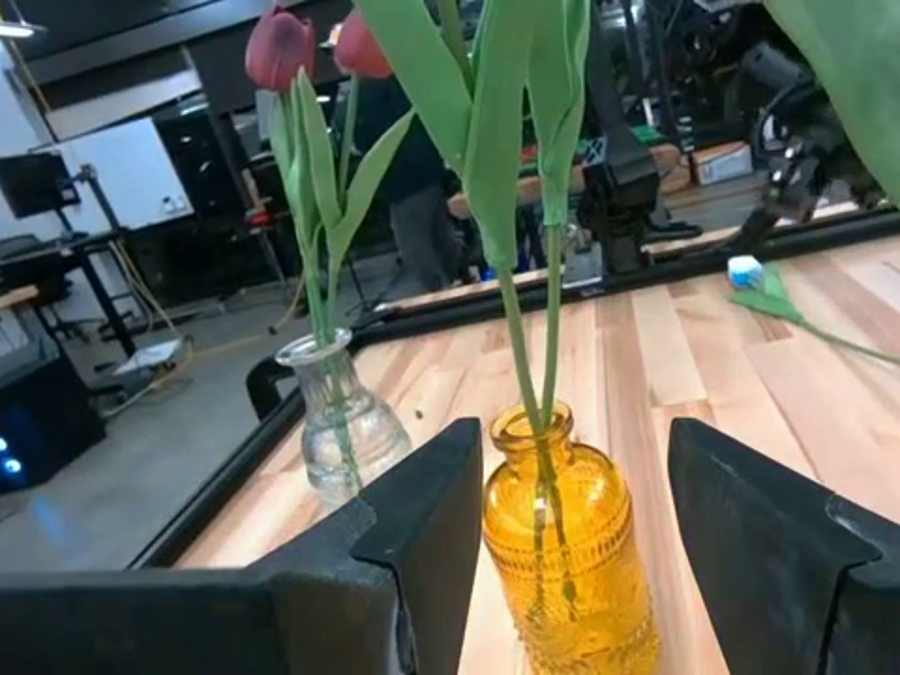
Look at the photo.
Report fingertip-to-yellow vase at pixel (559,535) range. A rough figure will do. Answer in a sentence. The yellow vase at pixel (559,535) is 133 mm away.
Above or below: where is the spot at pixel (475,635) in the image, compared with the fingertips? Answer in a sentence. The spot at pixel (475,635) appears below the fingertips in the image.
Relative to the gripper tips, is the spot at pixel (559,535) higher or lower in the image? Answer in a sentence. In the image, the spot at pixel (559,535) appears lower than the gripper tips.
